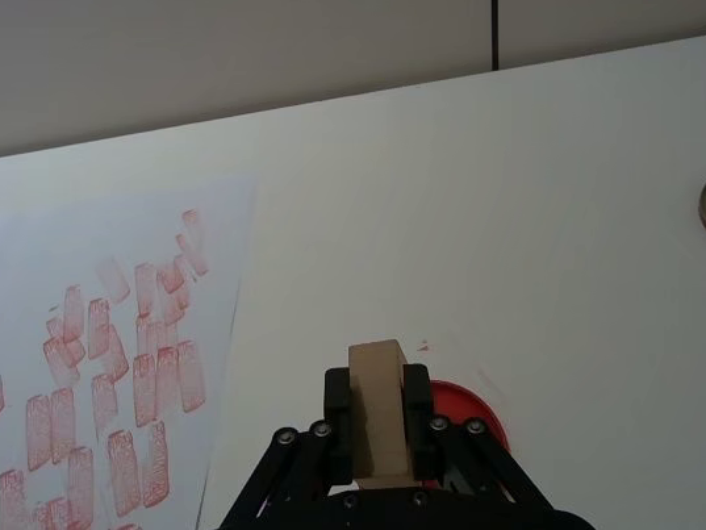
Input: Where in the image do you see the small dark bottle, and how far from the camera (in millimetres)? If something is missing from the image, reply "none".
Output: none
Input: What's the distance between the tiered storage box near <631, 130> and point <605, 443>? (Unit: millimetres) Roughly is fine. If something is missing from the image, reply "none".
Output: none
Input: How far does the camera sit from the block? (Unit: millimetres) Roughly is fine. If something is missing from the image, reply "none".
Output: In this image, the depth of the block is roughly 164 millimeters.
